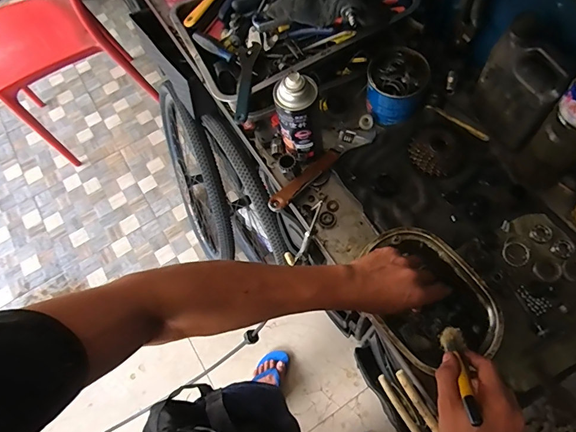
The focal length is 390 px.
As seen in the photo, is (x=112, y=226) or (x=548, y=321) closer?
(x=548, y=321)

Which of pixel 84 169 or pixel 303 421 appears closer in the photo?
pixel 303 421

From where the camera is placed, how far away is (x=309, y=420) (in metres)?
1.285

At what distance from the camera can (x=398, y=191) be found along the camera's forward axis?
2.063ft

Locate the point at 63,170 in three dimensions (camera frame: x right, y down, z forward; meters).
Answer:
(-0.980, -0.203, 1.814)

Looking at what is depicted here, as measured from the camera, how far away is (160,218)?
1668 millimetres

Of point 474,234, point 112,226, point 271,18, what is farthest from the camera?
point 112,226

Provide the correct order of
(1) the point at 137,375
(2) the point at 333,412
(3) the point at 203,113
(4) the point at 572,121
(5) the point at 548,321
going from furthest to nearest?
(1) the point at 137,375
(2) the point at 333,412
(3) the point at 203,113
(5) the point at 548,321
(4) the point at 572,121

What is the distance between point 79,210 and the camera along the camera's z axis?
1.735m

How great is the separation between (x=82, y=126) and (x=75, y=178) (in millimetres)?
284

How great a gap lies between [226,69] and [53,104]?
171.1cm

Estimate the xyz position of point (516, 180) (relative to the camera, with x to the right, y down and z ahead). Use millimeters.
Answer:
(369, -57, 589)

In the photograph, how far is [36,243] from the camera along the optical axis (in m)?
1.709

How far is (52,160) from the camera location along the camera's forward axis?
1838 mm

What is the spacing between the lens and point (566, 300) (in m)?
0.527

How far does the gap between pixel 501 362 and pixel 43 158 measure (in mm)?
1982

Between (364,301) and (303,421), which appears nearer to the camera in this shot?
(364,301)

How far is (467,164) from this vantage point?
0.633m

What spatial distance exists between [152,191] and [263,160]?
3.830 feet

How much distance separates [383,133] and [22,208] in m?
1.700

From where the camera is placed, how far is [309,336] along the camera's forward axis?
1.393 metres

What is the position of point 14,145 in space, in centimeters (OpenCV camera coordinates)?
(-126.2, -32.9, 193.4)

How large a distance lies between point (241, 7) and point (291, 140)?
30.6cm
